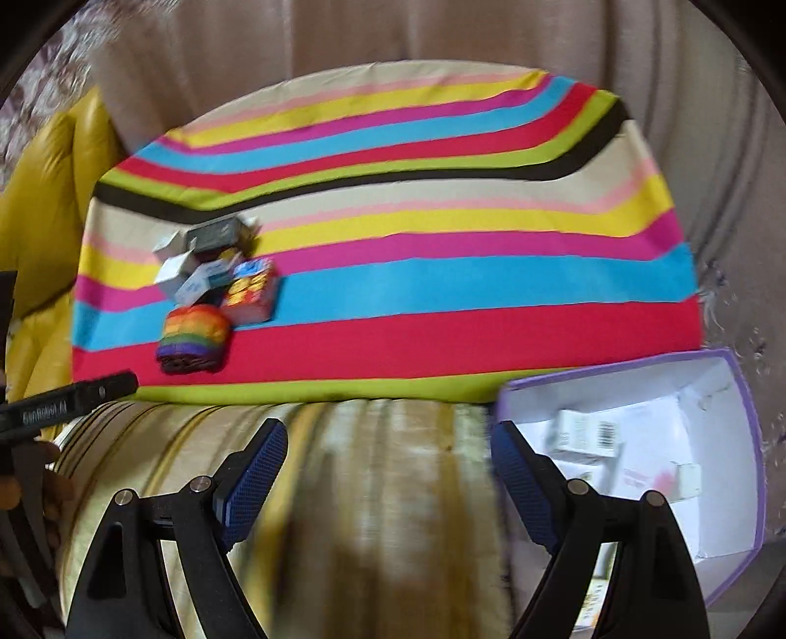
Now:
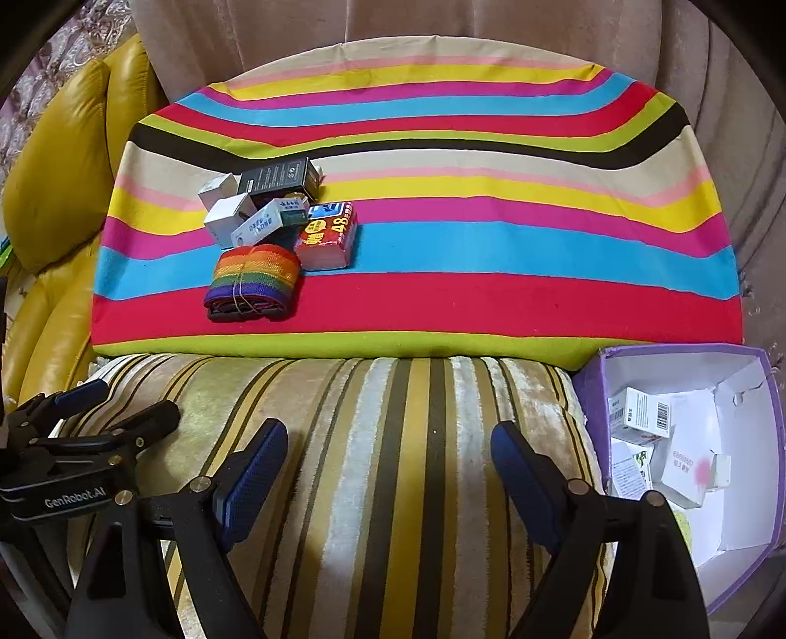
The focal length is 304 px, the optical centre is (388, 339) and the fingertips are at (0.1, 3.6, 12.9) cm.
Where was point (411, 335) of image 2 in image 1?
[312, 383]
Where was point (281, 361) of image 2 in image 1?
[210, 408]
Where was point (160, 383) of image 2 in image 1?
[120, 428]
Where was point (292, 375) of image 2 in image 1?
[211, 421]
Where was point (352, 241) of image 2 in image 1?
[274, 294]
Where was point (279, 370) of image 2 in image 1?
[205, 416]
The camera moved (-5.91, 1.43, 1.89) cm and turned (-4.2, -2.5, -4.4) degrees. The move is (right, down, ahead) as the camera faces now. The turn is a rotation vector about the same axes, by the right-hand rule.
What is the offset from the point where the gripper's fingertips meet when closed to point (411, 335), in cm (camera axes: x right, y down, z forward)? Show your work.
In image 1: (312, 383)
Lens distortion: small
With the camera's turn undone = (312, 383) rotated by (4.2, 2.5, 4.4) degrees = (324, 355)
Parallax in x = 324 − 411 = -87 px
Pixels from centre = 324 − 388 = -64 px
Depth = (focal length × move right − pixels from centre × move ahead) / parallax = (304 × (-5.91) − (-64) × 1.89) / (-87) = (-1796.64 − (-120.96)) / (-87) = -1675.68 / (-87) = 19.3 cm
Right of the camera = (x − centre x) × depth / focal length = (411 − 388) × 19.3 / 304 = 1.5 cm
Down from the camera = (y − centre y) × depth / focal length = (335 − 339) × 19.3 / 304 = -0.3 cm
From the fingertips = (right, down, depth) − fingertips = (1.5, -0.3, 19.3) − (0.1, 3.6, 12.9) = (1.4, -3.9, 6.4) cm
Between the fingers? no
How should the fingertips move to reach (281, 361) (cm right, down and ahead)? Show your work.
In image 1: (210, 408)
Lens distortion: too large to triangulate
Depth ≈ 18.5 cm
Right of the camera ≈ -6.8 cm
Down from the camera ≈ 1.4 cm
From the fingertips = (right, down, depth) − fingertips = (-6.8, 1.4, 18.5) − (0.1, 3.6, 12.9) = (-6.9, -2.2, 5.6) cm
Between the fingers? no
